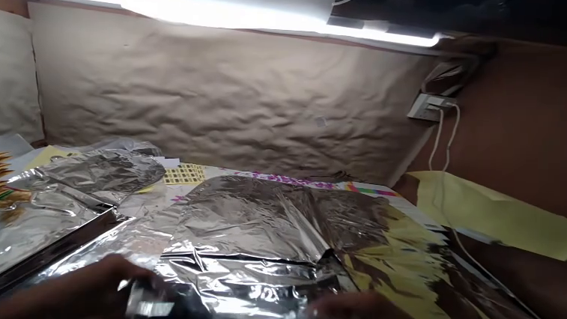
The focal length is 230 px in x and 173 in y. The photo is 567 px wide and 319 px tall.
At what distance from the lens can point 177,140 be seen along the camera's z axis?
696mm

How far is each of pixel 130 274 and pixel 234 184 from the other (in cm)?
47.3

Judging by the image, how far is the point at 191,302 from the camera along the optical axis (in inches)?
13.82

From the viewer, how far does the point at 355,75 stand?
668 mm

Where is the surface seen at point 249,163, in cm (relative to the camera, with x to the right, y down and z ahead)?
(-11.5, 1.9, 78.3)

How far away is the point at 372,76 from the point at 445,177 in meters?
0.373

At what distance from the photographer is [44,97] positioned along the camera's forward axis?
0.545 meters

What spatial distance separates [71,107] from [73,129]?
0.094 meters

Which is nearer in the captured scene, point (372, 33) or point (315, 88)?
point (372, 33)

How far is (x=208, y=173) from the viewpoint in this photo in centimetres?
73.5

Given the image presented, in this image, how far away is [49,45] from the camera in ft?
1.513

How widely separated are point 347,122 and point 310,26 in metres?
0.405

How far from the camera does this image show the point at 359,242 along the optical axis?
0.624 metres

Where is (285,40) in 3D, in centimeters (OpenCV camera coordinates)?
(0.8, -39.2, 57.0)

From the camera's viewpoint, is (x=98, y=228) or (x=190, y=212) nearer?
(x=98, y=228)

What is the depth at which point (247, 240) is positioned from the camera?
19.72 inches

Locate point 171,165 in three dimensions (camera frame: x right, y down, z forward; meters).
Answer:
(-0.357, 0.031, 0.701)

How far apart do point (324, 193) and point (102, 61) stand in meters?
0.840

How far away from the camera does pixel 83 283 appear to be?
22.4 centimetres

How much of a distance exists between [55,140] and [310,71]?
2.800ft

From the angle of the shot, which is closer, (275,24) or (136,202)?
(275,24)
